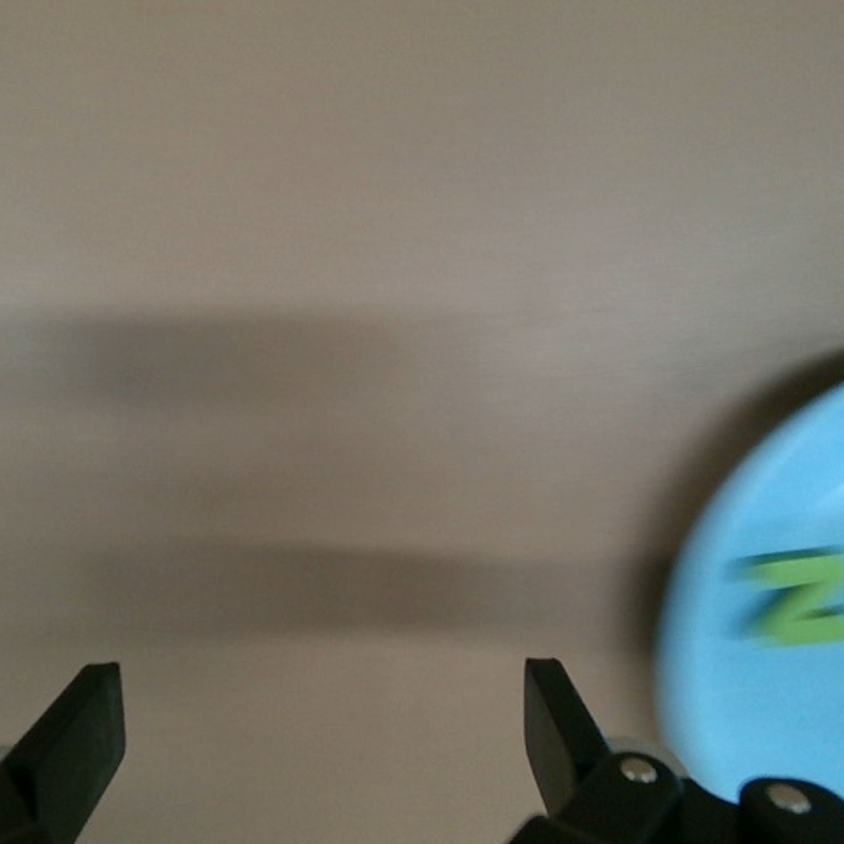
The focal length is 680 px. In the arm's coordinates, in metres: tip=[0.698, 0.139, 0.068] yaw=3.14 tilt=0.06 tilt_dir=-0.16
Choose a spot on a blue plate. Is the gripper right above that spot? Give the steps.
Blue plate: at (804, 739)
Going straight down, the gripper lands at: (347, 575)
Offset right in the image ≈ 0.153 m
Offset up in the image ≈ -0.054 m
Image right, in the arm's axes = (cos(yaw), sin(yaw)) = (cos(3.14), sin(3.14)) = (-1.000, 0.002)
Image up, in the arm's axes = (-sin(yaw), cos(yaw)) = (-0.002, -1.000)
Move = offset right * image right + offset up * image up = 0.153 * (-1.000, 0.002) + (-0.054) * (-0.002, -1.000) = (-0.153, 0.054) m
Goal = tip + move = (0.698, 0.139) + (-0.153, 0.054) = (0.545, 0.193) m
Length of the move = sqrt((-0.153)^2 + 0.054^2) = 0.162 m
Lined up (within 0.02 m)? 0.162 >= 0.02, so no
